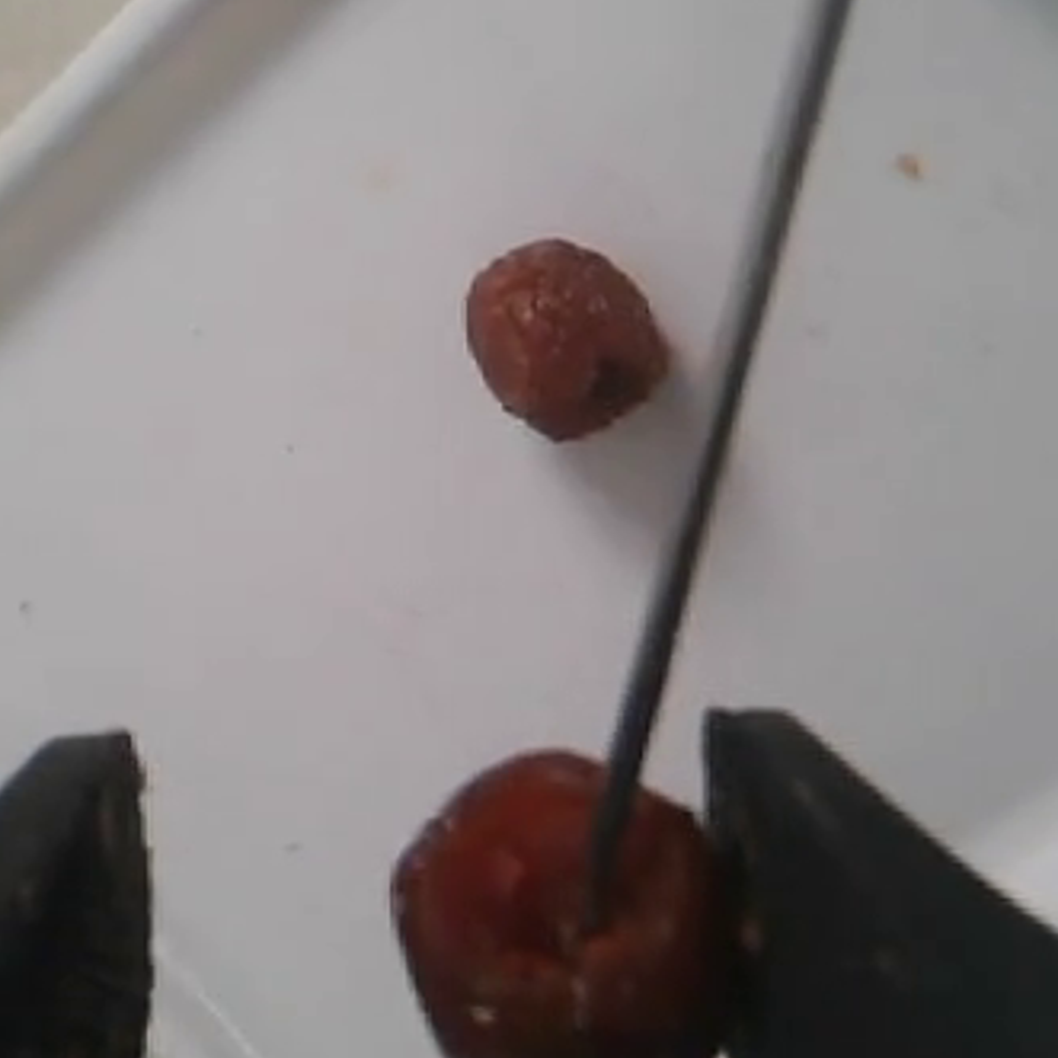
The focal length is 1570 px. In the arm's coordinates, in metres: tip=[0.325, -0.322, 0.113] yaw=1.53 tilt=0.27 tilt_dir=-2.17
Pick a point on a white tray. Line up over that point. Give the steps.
White tray: pixel (180, 474)
Where the gripper would land: (416, 853)
Offset right in the image ≈ -0.065 m
Offset up in the image ≈ -0.003 m
Image right, in the arm's axes = (cos(yaw), sin(yaw)) = (cos(1.53), sin(1.53)) = (0.041, 0.999)
Image up, in the arm's axes = (-sin(yaw), cos(yaw)) = (-0.999, 0.041)
Move = offset right × image right + offset up × image up = -0.065 × (0.041, 0.999) + (-0.003) × (-0.999, 0.041) = (0.000, -0.065) m
Target = tip + move = (0.325, -0.322) + (0.000, -0.065) = (0.325, -0.387) m
Length of the move = √(0.000² + (-0.065)²) = 0.065 m
Already lined up (within 0.02 m)? 0.065 ≥ 0.02, so no
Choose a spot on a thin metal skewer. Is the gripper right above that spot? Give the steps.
Thin metal skewer: pixel (736, 350)
Where the gripper would land: (416, 853)
Offset right in the image ≈ 0.020 m
Offset up in the image ≈ 0.021 m
Image right, in the arm's axes = (cos(yaw), sin(yaw)) = (cos(1.53), sin(1.53)) = (0.041, 0.999)
Image up, in the arm's axes = (-sin(yaw), cos(yaw)) = (-0.999, 0.041)
Move = offset right × image right + offset up × image up = 0.020 × (0.041, 0.999) + 0.021 × (-0.999, 0.041) = (-0.020, 0.021) m
Target = tip + move = (0.325, -0.322) + (-0.020, 0.021) = (0.305, -0.301) m
Length of the move = √((-0.020)² + 0.021²) = 0.029 m
Lined up (within 0.02 m)? 0.029 ≥ 0.02, so no
